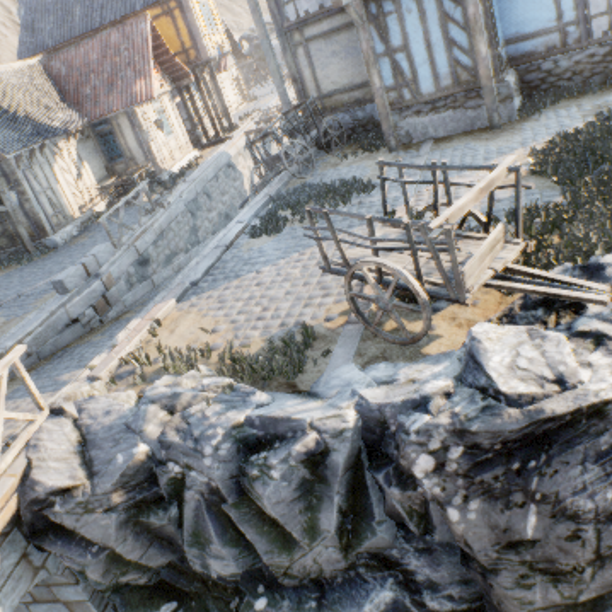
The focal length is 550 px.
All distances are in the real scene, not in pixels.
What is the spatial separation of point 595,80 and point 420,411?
12.4m

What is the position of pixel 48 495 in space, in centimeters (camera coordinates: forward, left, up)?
(662, 318, -231)

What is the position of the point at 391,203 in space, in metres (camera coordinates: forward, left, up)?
(11.43, -1.72, 2.16)

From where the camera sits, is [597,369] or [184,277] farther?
[184,277]

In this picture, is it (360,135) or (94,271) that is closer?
(94,271)

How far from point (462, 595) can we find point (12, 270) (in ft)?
54.1

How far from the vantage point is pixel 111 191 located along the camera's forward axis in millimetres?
20663

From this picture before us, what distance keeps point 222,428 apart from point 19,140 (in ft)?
50.4

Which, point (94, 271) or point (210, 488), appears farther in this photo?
point (94, 271)

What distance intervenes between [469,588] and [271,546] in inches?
81.9

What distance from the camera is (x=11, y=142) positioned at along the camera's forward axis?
16564mm

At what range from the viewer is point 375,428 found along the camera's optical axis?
5861 millimetres

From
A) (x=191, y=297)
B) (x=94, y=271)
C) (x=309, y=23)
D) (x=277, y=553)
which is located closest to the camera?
(x=277, y=553)

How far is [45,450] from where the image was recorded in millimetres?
6949

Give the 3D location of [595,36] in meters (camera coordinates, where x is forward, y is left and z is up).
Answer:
(13.65, -7.04, 6.65)

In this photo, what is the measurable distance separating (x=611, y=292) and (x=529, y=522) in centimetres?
245

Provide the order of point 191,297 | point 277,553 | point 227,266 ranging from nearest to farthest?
point 277,553 < point 191,297 < point 227,266

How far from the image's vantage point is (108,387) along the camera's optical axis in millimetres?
8260

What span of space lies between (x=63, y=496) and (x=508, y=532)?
16.3 feet

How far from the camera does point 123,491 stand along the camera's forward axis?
6532 mm

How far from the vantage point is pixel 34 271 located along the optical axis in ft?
52.8

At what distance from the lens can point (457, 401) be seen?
5475mm

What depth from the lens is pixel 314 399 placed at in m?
6.38
